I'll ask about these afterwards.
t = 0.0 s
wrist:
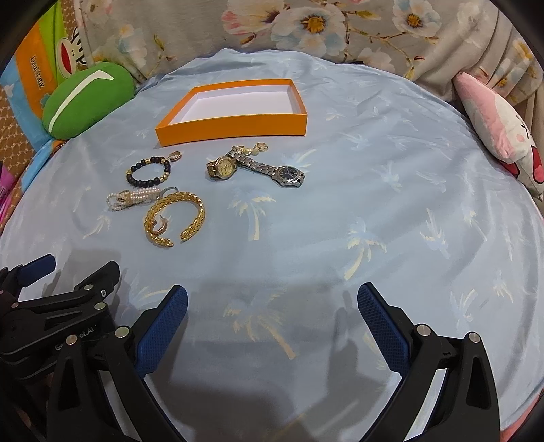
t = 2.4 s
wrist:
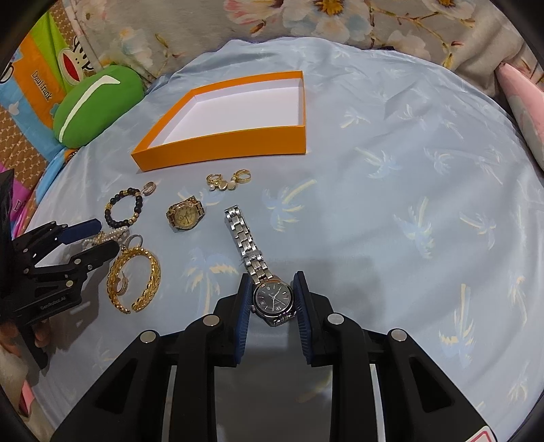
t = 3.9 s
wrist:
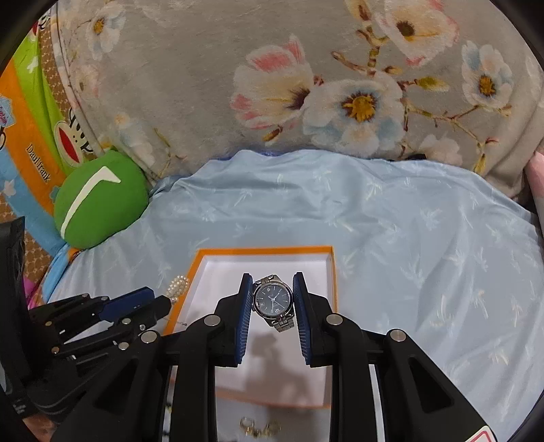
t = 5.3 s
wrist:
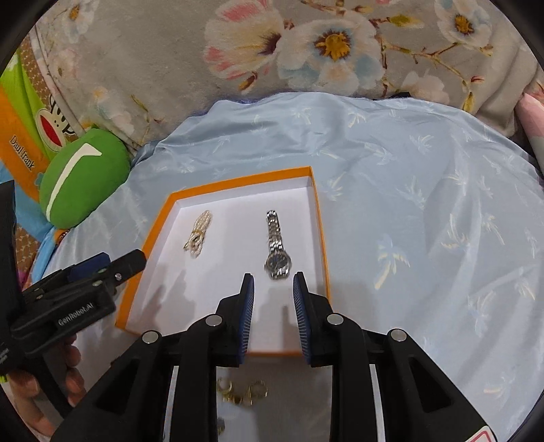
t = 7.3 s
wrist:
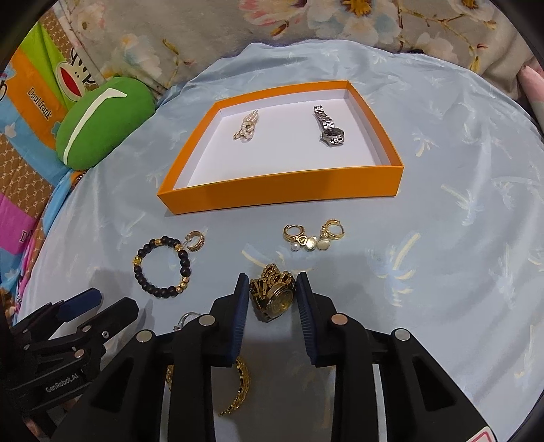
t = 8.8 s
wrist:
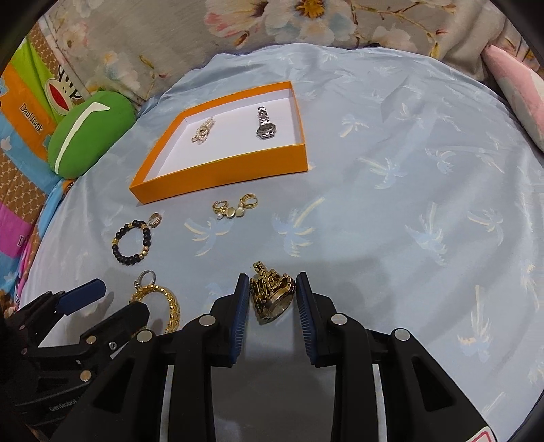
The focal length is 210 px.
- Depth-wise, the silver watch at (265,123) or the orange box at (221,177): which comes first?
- It looks like the orange box is nearer.
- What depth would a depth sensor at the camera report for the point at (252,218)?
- Roughly 17.6 centimeters from the viewpoint.
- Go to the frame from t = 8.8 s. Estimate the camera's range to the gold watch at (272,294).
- I'd estimate 12.0 centimeters.
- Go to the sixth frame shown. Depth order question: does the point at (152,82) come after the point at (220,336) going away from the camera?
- Yes.
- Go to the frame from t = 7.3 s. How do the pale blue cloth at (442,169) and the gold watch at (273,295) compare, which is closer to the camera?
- the gold watch
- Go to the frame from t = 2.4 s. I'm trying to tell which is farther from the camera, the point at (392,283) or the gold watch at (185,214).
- The gold watch at (185,214) is the farther one.
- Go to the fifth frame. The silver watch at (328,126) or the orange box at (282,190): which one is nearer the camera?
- The orange box is nearer the lens.
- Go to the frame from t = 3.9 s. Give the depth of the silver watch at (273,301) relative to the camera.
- Its depth is about 11.3 centimeters.
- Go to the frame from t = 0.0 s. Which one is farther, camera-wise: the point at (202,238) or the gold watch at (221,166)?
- It would be the gold watch at (221,166).
